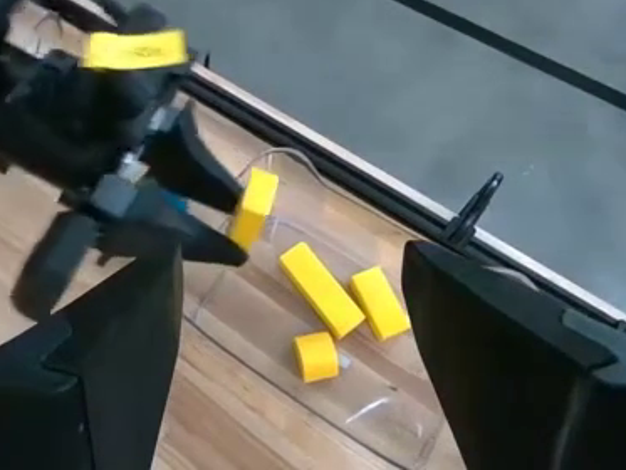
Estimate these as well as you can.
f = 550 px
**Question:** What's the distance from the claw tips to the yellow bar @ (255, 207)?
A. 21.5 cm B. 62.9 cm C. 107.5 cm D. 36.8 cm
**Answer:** A.

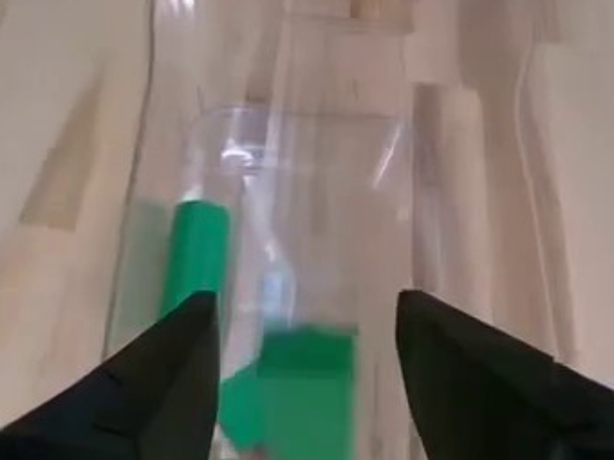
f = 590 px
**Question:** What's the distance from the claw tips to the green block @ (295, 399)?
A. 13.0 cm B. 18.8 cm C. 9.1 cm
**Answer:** B.

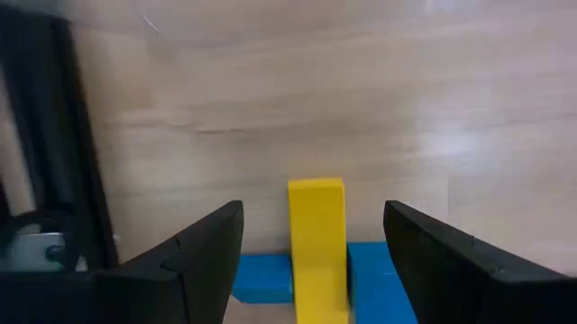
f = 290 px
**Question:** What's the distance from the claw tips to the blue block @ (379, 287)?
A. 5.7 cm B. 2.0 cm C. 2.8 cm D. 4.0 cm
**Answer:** D.

